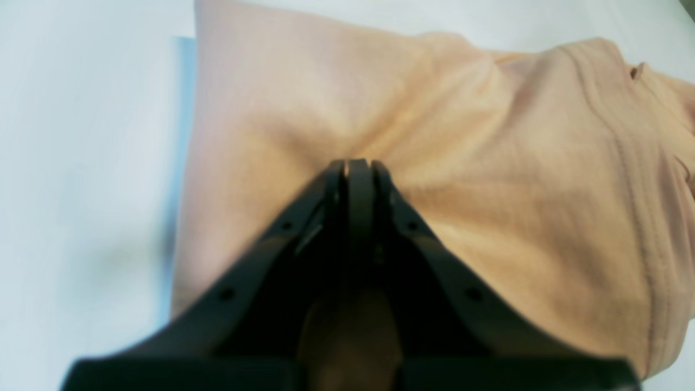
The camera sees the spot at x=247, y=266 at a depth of 7cm.
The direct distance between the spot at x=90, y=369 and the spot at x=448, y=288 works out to 6cm.
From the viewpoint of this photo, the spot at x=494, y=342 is 5cm away.
